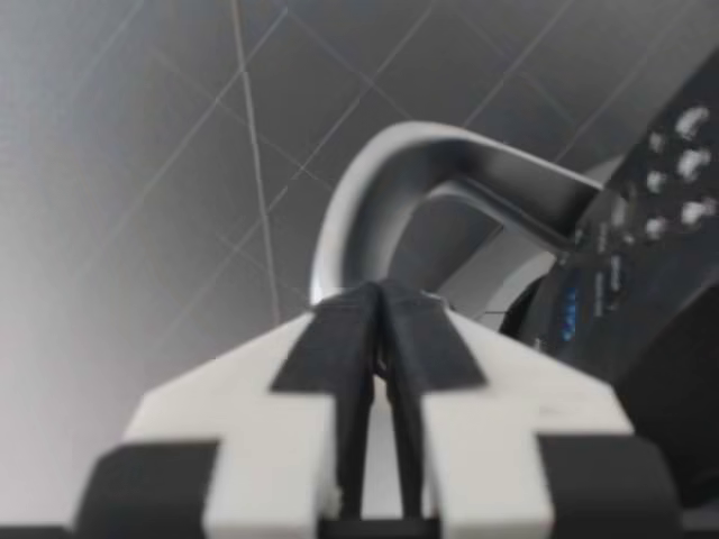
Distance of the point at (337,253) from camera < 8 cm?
No
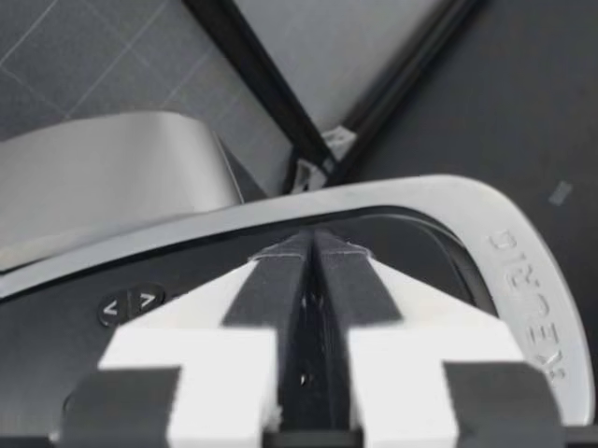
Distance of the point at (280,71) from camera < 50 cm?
Yes
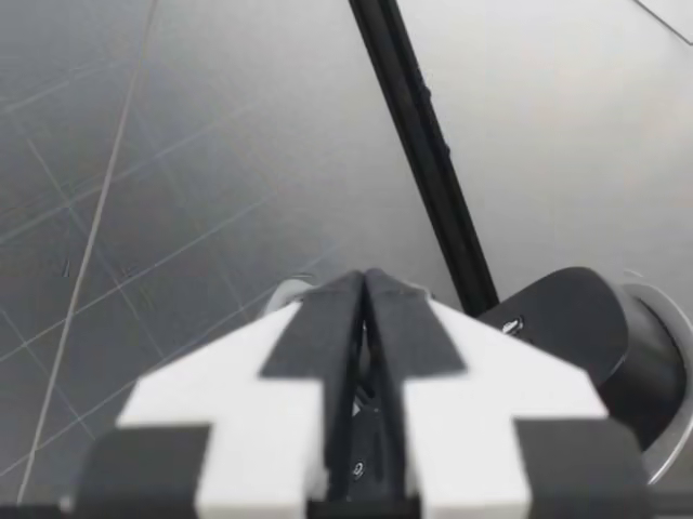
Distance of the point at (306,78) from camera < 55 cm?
Yes
